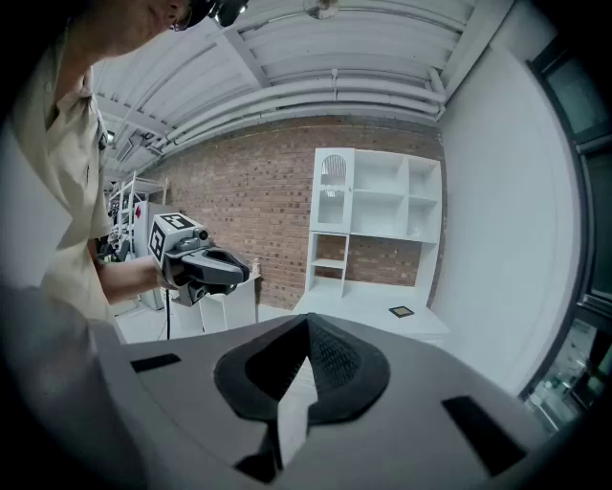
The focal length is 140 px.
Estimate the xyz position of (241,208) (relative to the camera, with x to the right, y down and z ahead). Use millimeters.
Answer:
(-778, -414, 1579)

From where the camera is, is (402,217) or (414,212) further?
(414,212)

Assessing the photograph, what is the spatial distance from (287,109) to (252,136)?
0.539 metres

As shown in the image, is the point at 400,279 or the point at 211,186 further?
the point at 211,186

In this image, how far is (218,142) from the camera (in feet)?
5.221

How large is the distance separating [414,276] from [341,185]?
113.7cm

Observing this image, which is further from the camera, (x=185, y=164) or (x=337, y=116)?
(x=185, y=164)

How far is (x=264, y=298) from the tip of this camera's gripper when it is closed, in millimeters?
1711

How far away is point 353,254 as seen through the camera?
1354 millimetres

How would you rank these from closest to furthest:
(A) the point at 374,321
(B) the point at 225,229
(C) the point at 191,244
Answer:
(C) the point at 191,244 < (A) the point at 374,321 < (B) the point at 225,229

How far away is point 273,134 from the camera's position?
1.416 m

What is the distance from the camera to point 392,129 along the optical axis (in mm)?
1142

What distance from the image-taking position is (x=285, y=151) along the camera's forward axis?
1407mm

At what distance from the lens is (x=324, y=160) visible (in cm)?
101.4

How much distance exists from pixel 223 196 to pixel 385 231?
6.179ft

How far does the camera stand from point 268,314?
1.600m

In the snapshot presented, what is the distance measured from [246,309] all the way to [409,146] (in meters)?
2.381

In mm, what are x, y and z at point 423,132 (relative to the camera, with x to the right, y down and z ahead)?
(1241, -1192, 1064)

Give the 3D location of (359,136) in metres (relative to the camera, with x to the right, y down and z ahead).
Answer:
(0.525, -1.096, 1.230)

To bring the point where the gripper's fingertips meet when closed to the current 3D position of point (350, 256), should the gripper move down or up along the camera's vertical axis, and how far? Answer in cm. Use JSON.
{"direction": "down", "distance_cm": 7.9}

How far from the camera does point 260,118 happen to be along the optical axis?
51.16 inches

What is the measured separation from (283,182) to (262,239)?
66.2 centimetres

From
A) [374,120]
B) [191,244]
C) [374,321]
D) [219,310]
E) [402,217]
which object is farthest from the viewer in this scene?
[374,120]

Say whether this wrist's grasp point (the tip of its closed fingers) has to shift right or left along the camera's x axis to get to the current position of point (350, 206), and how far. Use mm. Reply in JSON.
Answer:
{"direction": "right", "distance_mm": 317}

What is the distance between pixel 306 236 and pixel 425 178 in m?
1.272

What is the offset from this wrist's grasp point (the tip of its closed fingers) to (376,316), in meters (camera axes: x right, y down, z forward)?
(0.464, 0.434, 0.742)

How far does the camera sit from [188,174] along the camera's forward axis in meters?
1.754
